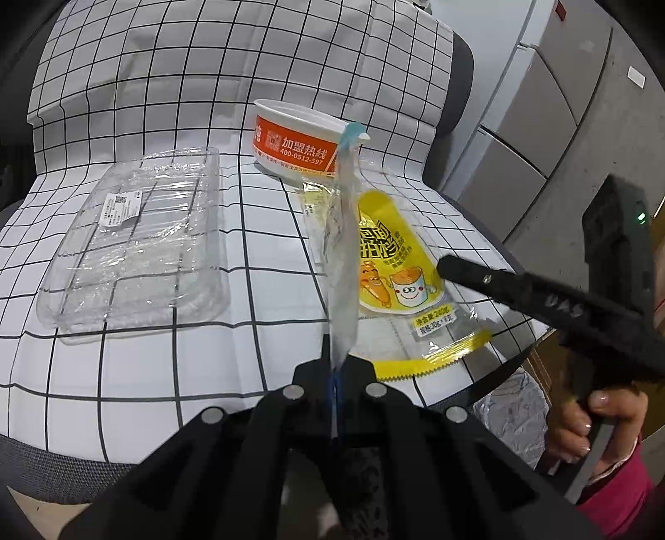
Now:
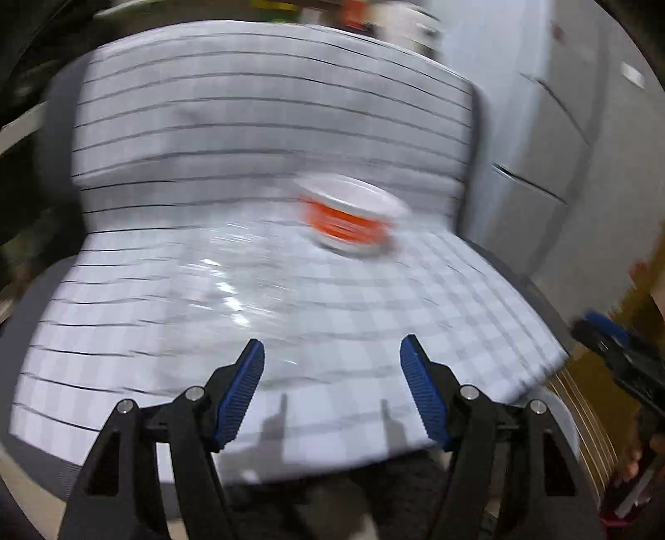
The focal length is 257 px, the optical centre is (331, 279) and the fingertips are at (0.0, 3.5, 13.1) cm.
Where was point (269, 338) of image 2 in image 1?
[182, 269]
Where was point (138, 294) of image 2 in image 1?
[57, 230]
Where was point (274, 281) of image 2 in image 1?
[206, 206]
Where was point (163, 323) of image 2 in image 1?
[64, 255]
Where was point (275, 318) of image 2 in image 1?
[195, 246]
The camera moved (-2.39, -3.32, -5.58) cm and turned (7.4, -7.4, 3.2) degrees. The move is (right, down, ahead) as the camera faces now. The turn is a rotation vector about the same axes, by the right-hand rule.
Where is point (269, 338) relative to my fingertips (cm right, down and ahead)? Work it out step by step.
Match in image 1: (182, 269)
Lens distortion: too large to triangulate
Estimated depth ≈ 21.5 cm
Right of the camera ≈ -5.4 cm
Down from the camera ≈ 5.1 cm
From the fingertips = (right, down, depth) − fingertips = (-5.4, 5.1, 21.5) − (0.0, 3.5, 13.1) = (-5.4, 1.6, 8.4) cm
Between the fingers? no
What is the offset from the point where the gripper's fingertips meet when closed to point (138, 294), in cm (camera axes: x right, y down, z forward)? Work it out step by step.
Match in image 1: (57, 230)
Lens distortion: too large to triangulate
Estimated depth ≈ 23.6 cm
Right of the camera ≈ -22.5 cm
Down from the camera ≈ 1.7 cm
From the fingertips = (right, down, depth) − fingertips = (-22.5, 1.7, 23.6) − (0.0, 3.5, 13.1) = (-22.5, -1.8, 10.5) cm
Between the fingers? no
